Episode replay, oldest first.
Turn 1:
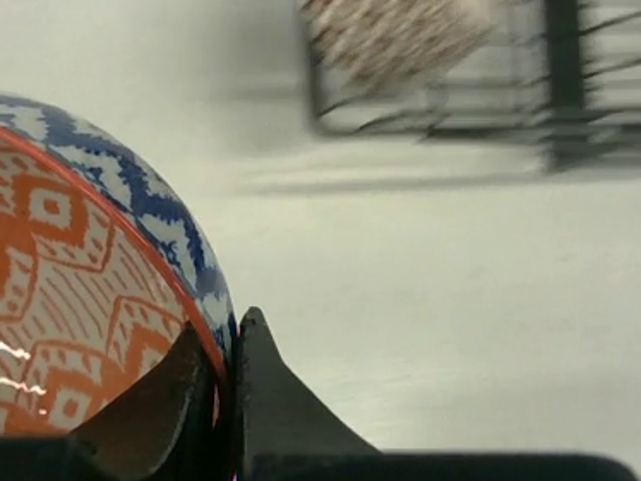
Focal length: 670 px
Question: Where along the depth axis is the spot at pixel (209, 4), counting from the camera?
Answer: approx. 39.4 centimetres

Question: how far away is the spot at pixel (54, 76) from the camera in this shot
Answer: approx. 37.0 centimetres

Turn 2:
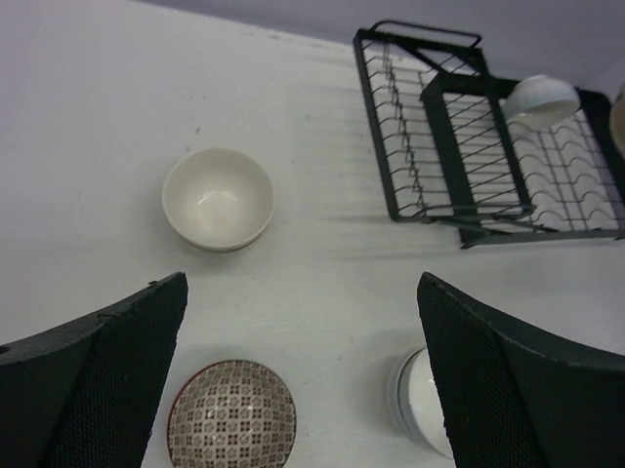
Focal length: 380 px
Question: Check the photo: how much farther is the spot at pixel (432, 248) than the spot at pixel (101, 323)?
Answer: approx. 48.2 centimetres

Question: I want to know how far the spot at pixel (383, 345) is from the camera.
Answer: approx. 50.0 centimetres

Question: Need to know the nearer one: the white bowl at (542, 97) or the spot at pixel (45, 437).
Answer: the spot at pixel (45, 437)

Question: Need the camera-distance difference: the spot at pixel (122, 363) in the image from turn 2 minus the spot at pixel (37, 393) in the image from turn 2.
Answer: approx. 3.0 centimetres

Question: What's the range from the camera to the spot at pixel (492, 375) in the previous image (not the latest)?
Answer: approx. 43.5 centimetres

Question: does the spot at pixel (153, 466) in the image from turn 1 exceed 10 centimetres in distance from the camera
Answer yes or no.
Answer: no

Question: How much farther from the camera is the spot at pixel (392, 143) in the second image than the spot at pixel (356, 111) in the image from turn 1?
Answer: 20.0 centimetres

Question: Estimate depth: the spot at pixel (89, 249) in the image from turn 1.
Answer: approx. 16.0 centimetres

